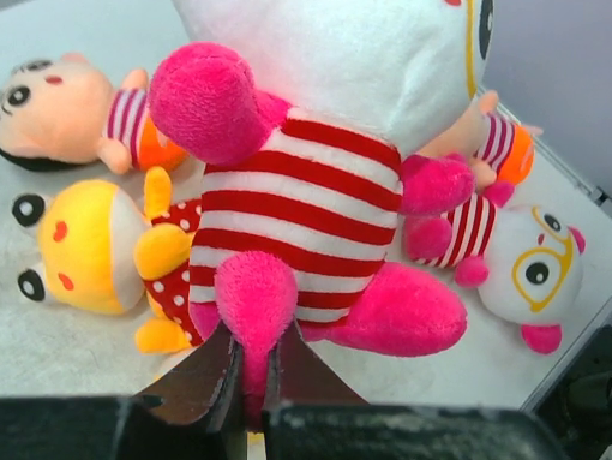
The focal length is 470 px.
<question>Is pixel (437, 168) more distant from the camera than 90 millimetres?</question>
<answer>yes</answer>
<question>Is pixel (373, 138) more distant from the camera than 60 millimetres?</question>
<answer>yes</answer>
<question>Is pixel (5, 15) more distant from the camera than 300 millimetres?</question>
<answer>yes</answer>
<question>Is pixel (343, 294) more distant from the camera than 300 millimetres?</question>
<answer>no</answer>
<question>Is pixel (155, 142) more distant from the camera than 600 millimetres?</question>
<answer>no</answer>
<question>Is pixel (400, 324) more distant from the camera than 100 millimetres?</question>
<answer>yes</answer>
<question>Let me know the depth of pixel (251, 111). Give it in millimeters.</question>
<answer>130 millimetres</answer>
